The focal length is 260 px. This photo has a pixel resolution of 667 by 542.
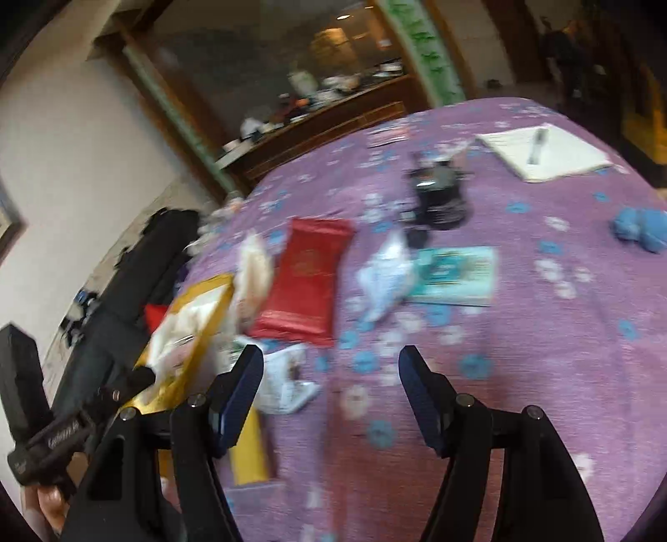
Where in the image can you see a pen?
(538, 146)

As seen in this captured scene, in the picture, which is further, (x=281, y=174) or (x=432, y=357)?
(x=281, y=174)

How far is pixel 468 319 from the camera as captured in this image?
17.7 cm

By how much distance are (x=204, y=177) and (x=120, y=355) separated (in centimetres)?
121.0

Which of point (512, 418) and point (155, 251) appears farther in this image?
point (155, 251)

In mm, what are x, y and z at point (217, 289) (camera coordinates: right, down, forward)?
(-165, 13, 349)

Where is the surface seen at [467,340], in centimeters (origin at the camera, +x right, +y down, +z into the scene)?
(10.0, 4.4, 16.7)

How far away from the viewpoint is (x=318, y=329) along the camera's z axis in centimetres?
23.0

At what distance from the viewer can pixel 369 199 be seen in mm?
366

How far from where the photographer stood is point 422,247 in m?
0.248

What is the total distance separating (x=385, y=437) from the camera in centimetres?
14.9

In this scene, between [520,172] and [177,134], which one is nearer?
[520,172]

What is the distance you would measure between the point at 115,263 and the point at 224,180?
0.915m

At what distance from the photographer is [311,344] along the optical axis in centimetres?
22.9

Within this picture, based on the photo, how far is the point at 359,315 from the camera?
234mm

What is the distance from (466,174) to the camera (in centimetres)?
29.7

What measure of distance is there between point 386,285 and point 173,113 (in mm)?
1787

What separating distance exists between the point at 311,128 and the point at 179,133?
3.143 feet
